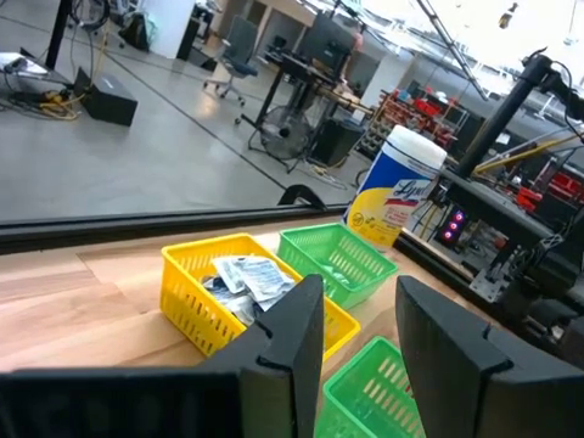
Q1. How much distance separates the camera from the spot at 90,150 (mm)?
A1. Looks like 2467 millimetres.

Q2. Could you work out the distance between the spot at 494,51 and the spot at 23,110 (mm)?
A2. My estimate is 4238 millimetres.

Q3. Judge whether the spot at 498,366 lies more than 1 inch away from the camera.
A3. Yep.

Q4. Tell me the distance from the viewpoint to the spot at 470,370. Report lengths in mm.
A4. I'd estimate 61 millimetres.

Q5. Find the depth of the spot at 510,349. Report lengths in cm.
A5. Roughly 6.2 centimetres.

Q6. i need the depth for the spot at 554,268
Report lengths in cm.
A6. 63.4 centimetres or so.

